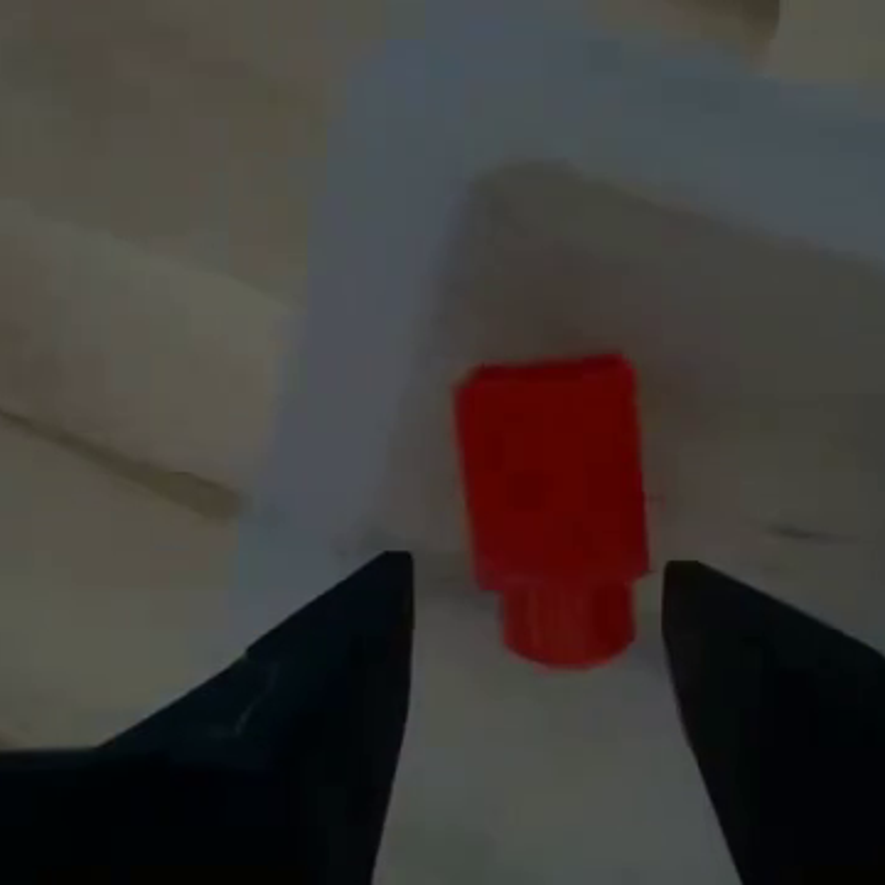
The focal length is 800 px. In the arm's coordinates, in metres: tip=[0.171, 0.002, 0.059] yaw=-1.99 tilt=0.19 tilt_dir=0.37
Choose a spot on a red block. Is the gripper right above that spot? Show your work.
Red block: pixel (549, 492)
Where the gripper would land: (560, 502)
Offset right in the image ≈ -0.002 m
Offset up in the image ≈ 0.002 m
Image right, in the arm's axes = (cos(yaw), sin(yaw)) = (cos(-1.99), sin(-1.99)) = (-0.407, -0.913)
Image up, in the arm's axes = (-sin(yaw), cos(yaw)) = (0.913, -0.407)
Move = offset right · image right + offset up · image up = -0.002 · (-0.407, -0.913) + 0.002 · (0.913, -0.407) = (0.003, 0.001) m
Goal = tip + move = (0.171, 0.002) + (0.003, 0.001) = (0.174, 0.003) m
Length of the move = √(0.003² + 0.001²) = 0.003 m
Lined up (within 0.02 m)? 0.003 < 0.02, so yes
